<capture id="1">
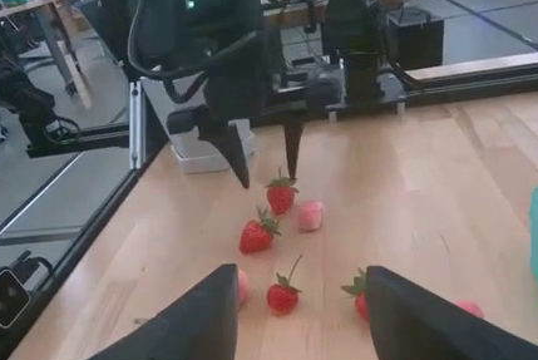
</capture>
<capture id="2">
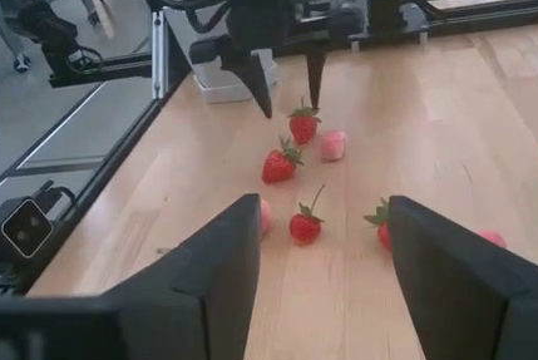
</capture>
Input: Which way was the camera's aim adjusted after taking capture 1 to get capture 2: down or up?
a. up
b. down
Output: b
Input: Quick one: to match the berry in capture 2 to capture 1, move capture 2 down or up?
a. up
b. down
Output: b
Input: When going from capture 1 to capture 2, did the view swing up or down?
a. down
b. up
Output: a
